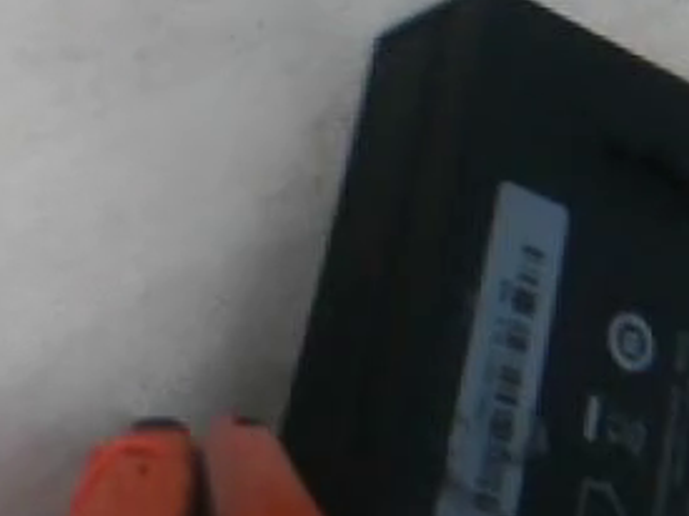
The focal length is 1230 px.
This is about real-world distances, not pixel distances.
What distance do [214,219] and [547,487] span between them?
0.151 feet

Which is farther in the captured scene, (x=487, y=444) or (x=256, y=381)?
(x=256, y=381)

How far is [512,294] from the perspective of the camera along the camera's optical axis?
125 millimetres

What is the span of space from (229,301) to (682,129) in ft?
0.174

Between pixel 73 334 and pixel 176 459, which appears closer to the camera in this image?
pixel 176 459

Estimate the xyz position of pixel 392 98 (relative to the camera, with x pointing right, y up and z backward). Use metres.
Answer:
(0.005, 0.018, -0.140)

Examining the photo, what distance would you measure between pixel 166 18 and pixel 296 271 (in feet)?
0.109

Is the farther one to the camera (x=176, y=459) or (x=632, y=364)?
(x=632, y=364)

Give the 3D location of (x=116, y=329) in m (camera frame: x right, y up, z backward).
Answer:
(-0.025, -0.008, -0.133)

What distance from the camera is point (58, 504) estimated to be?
128mm

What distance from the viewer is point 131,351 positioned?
13.4cm

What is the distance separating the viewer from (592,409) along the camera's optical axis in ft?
0.421

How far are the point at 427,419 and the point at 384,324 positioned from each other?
0.010 metres

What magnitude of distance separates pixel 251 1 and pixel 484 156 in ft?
0.125

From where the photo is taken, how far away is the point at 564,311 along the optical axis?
0.419 ft

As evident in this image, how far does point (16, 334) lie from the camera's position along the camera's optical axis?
12.7 cm

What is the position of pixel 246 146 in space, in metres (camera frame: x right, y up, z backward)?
(-0.011, 0.013, -0.143)

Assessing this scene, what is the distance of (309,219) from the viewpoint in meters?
0.147

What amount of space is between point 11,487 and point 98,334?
0.060 ft

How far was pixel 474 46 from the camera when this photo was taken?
12.8 centimetres

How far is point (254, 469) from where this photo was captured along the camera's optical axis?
0.104m
